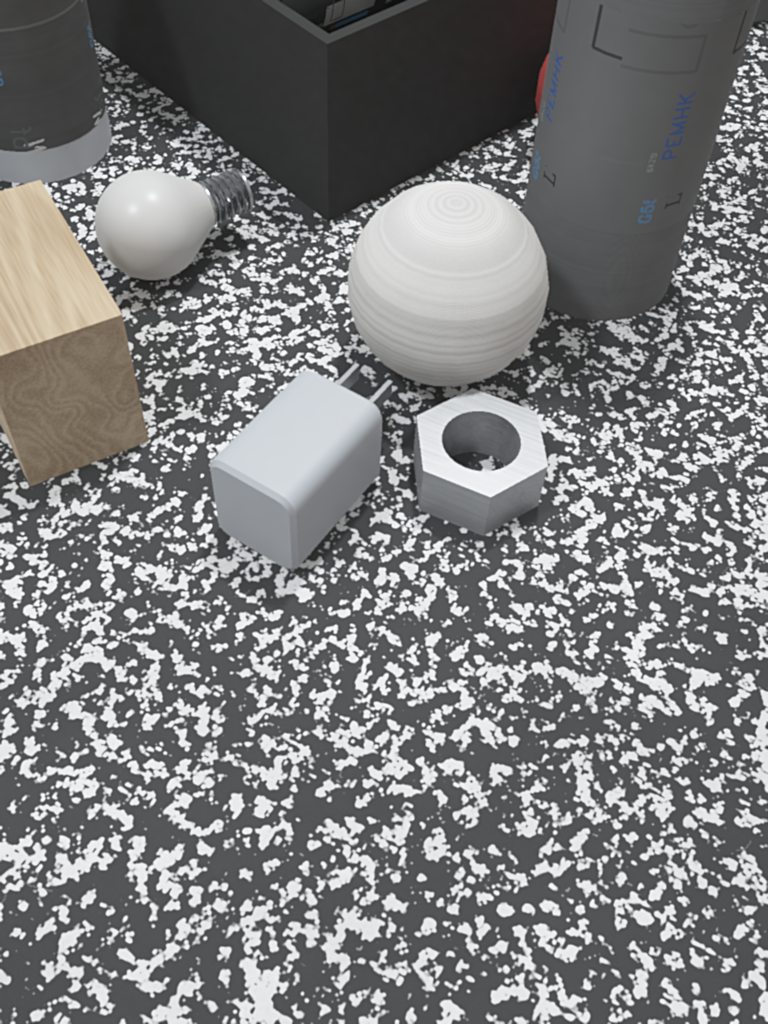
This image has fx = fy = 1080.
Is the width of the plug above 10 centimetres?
No

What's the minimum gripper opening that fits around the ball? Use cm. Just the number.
6.4

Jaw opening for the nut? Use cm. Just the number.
4.2

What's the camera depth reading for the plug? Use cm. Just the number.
31.0

